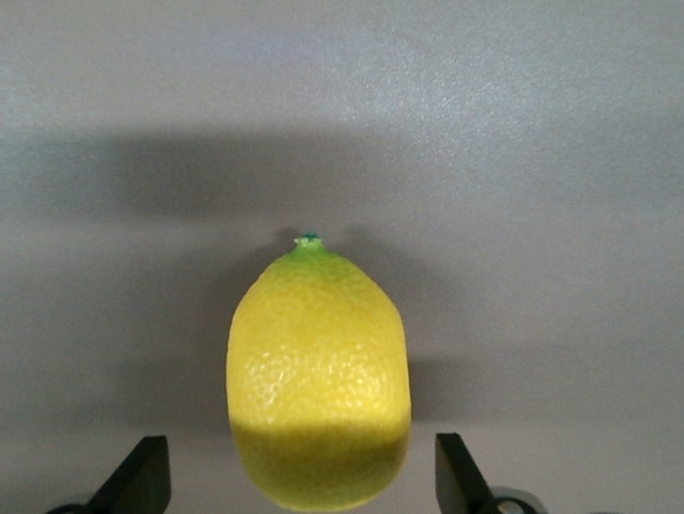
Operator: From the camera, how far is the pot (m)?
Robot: I don't see the pot anywhere in the frame.
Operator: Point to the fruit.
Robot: x=321, y=379
